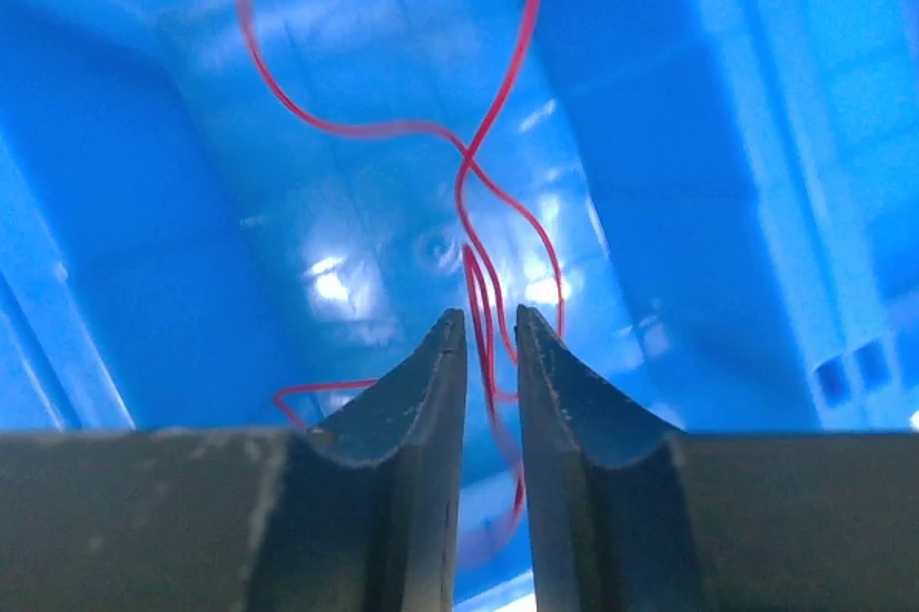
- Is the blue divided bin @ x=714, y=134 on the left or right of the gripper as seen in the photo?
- For the blue divided bin @ x=714, y=134, it's right.
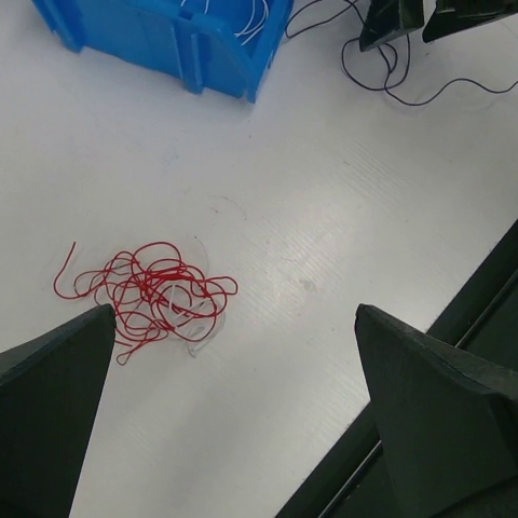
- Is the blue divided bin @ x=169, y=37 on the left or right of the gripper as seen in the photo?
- For the blue divided bin @ x=169, y=37, it's left.
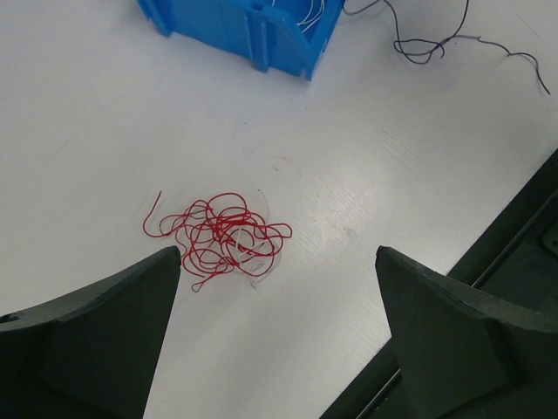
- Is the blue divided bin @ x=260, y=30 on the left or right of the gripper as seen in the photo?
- For the blue divided bin @ x=260, y=30, it's left.
